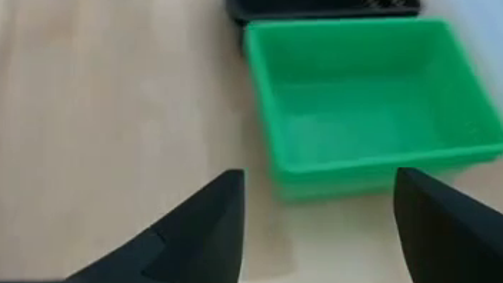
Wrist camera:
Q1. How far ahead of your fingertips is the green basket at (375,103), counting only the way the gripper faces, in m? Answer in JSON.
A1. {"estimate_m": 0.248}

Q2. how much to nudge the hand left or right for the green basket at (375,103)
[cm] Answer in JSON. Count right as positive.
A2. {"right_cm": 6.9}

